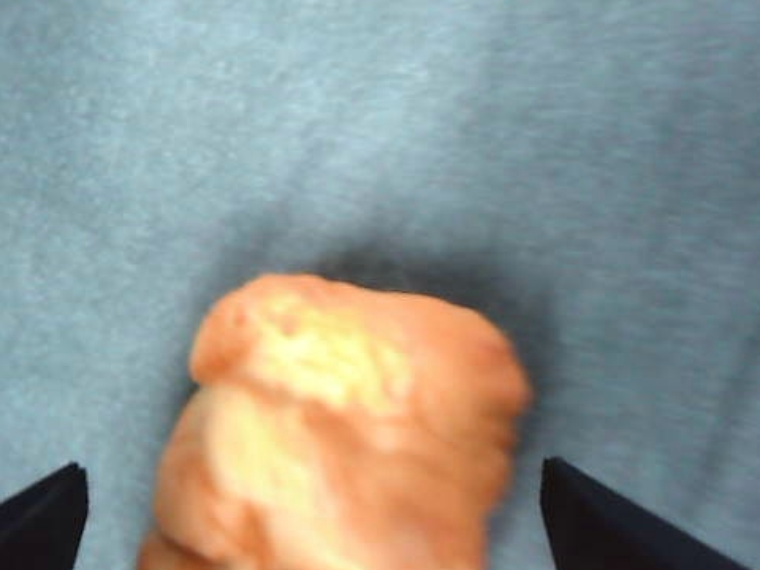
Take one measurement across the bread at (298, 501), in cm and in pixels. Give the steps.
Actual size ~ 5.4 cm
Endpoints: (158, 467), (485, 547)
Size in the image = sqrt((485 - 158)**2 + (547 - 467)**2) = 337 px
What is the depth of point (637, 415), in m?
0.140
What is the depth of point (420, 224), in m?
0.148
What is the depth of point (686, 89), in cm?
14.5
